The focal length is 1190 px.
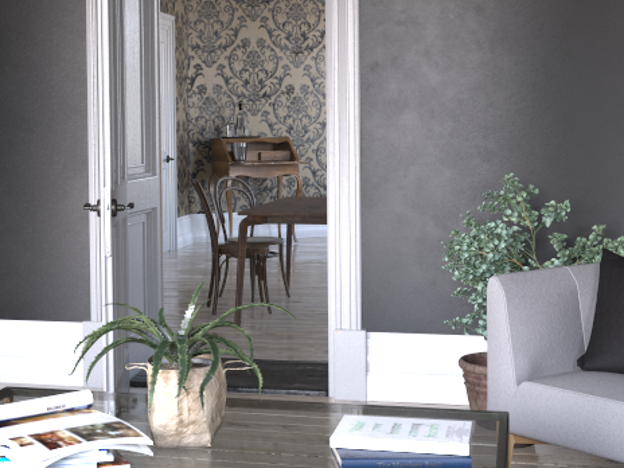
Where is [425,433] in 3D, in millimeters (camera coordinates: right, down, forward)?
(257, 456, 2811)

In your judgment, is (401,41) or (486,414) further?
(401,41)

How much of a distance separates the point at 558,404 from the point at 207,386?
5.33 feet

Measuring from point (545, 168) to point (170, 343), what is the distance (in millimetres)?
3280

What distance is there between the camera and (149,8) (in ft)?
21.4

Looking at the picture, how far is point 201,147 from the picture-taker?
13.6 meters

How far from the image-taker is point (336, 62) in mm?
5771

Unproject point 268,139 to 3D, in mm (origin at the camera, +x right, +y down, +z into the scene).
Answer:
(-494, -1071, 13448)

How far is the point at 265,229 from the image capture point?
14.0 m

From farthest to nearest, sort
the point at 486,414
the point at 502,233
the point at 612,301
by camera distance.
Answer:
the point at 502,233 → the point at 612,301 → the point at 486,414

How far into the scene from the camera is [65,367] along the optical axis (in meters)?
6.12

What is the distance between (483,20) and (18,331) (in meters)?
2.83

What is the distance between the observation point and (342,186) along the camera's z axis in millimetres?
5826

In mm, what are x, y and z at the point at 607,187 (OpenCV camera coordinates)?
(1343, -217, 5627)

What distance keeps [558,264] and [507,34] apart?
1.31m

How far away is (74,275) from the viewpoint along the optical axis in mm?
6108

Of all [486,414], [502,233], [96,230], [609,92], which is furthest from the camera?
[96,230]

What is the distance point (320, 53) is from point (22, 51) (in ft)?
27.5

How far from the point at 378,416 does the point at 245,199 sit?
10.8 m

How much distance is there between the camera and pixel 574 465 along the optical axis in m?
4.81

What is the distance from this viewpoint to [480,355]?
526cm

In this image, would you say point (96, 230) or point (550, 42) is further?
point (96, 230)

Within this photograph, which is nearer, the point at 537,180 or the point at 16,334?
the point at 537,180
